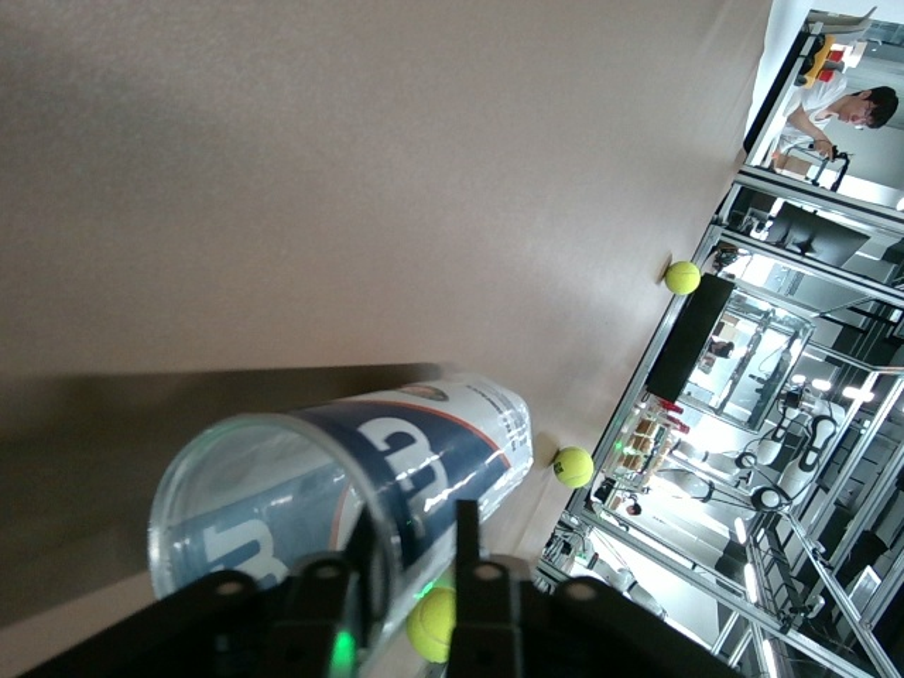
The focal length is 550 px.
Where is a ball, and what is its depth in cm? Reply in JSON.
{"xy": [572, 465], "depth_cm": 91.9}
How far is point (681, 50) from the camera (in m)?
0.479
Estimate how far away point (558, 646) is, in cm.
10.7
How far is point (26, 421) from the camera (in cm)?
13.0
